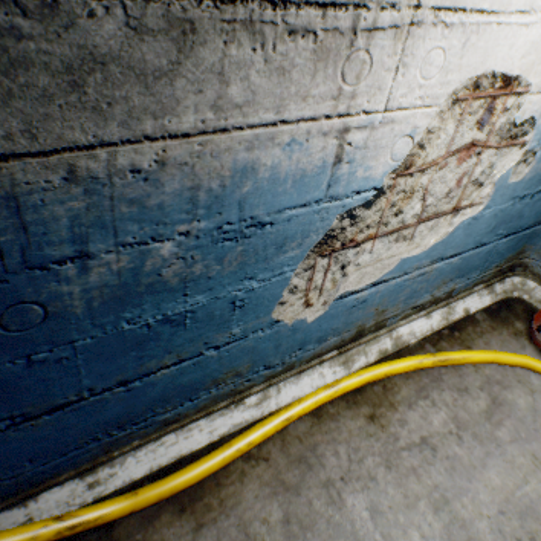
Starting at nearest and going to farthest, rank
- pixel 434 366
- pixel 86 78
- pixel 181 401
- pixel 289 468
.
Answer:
pixel 86 78 < pixel 181 401 < pixel 289 468 < pixel 434 366

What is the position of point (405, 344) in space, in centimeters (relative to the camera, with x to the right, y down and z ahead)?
(83, 44, 289)

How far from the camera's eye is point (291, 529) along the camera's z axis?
216 cm

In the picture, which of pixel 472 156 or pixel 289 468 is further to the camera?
pixel 289 468

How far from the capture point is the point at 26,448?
6.09 ft

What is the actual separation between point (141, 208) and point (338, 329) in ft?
4.57

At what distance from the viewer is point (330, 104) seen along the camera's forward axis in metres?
1.44

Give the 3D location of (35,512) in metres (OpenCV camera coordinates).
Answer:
(-0.87, 0.91, 2.06)

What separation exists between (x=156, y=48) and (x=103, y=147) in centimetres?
27

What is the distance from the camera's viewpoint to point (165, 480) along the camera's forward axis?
2.20 metres

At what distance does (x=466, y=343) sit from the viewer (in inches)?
118

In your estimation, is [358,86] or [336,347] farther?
[336,347]

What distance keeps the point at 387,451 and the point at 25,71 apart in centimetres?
221

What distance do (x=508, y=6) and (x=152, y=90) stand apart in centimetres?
123

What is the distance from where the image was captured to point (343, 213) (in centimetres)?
184

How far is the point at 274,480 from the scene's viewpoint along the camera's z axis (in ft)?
7.55

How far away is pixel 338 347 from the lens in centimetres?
264

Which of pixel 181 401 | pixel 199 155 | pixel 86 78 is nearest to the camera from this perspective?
pixel 86 78

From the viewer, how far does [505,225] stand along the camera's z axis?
8.92 feet

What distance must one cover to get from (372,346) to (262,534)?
3.62 feet

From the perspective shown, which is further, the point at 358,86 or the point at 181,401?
the point at 181,401

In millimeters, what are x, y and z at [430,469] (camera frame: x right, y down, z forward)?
(804, 986, 2397)

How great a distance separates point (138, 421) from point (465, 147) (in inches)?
69.2
